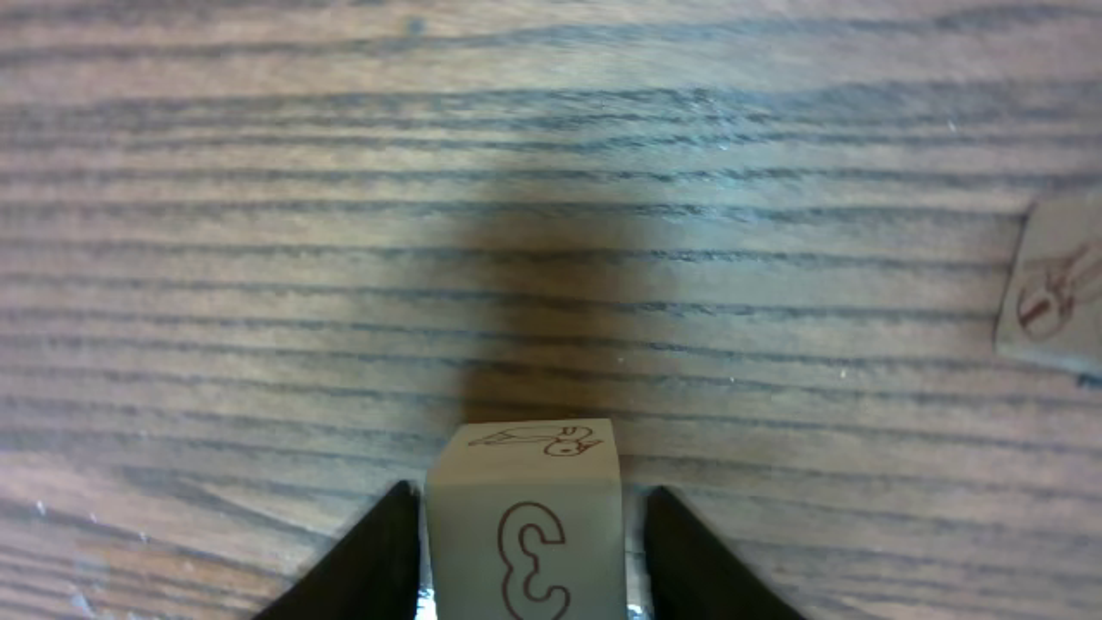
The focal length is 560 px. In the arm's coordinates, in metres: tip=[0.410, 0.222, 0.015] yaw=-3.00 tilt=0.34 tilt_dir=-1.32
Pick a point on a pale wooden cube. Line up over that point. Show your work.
Pale wooden cube: at (524, 550)
Where the gripper would land: (544, 512)
Gap right in the image ≈ -0.003 m
Gap up in the image ≈ 0.001 m
Image right, in the arm's axes = (cos(yaw), sin(yaw)) = (cos(-3.00), sin(-3.00)) = (-0.990, -0.141)
Image up, in the arm's axes = (-sin(yaw), cos(yaw)) = (0.141, -0.990)
Move = gap right · image right + gap up · image up = -0.003 · (-0.990, -0.141) + 0.001 · (0.141, -0.990) = (0.003, -0.001) m
New position = tip + move = (0.410, 0.222) + (0.003, -0.001) = (0.413, 0.221) m
Distance to move = √(0.003² + (-0.001)²) = 0.003 m
Lined up already (within 0.02 m)? 0.003 < 0.02, so yes
